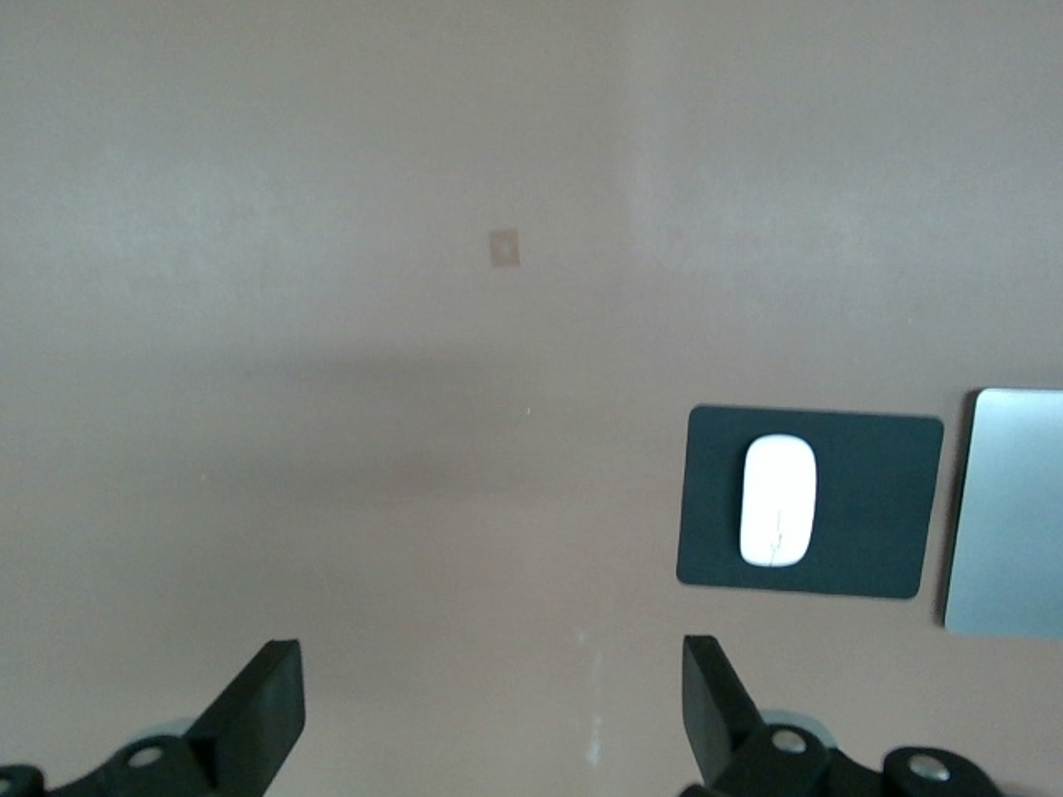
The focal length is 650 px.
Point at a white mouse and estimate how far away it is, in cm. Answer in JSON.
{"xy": [781, 460], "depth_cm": 53.5}
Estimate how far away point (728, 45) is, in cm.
48.0
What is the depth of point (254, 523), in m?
0.598
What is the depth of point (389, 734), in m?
0.633
